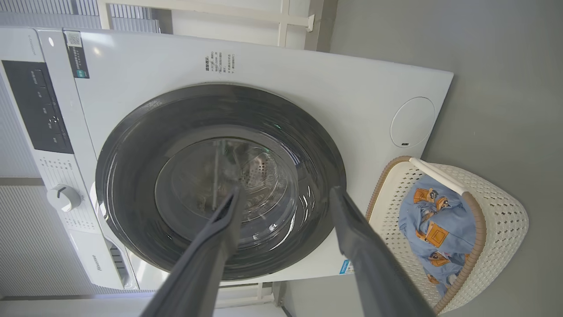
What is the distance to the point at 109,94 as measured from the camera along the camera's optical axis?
0.324 metres

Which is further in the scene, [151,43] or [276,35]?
[276,35]

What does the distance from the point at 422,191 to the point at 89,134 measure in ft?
1.976

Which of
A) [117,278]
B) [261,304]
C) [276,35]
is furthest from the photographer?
[261,304]

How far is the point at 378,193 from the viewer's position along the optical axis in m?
0.464

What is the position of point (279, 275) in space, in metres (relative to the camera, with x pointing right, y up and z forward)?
(-0.004, -0.320, 0.585)

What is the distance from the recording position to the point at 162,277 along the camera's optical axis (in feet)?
1.718

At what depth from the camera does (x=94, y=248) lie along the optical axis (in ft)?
1.536

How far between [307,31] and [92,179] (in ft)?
3.524

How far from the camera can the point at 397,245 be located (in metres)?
0.504

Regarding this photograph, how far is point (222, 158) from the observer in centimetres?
44.9

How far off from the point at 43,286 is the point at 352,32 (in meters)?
2.368

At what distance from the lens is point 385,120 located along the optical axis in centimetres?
42.5

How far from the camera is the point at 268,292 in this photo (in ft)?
5.646

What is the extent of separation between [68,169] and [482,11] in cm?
80.0

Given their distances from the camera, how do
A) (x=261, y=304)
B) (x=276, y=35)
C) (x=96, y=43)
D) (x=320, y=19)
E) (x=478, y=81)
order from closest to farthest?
(x=96, y=43) → (x=478, y=81) → (x=320, y=19) → (x=276, y=35) → (x=261, y=304)

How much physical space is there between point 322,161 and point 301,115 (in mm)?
101

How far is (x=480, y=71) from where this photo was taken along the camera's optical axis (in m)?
0.377

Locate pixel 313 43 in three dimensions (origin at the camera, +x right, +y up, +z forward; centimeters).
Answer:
(15.5, 53.8, 101.8)

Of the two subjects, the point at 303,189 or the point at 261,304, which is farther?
the point at 261,304

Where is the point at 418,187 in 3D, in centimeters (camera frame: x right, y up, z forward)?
(27.0, -5.8, 42.4)

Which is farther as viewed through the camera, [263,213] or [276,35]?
[276,35]

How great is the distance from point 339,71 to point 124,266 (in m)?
0.631
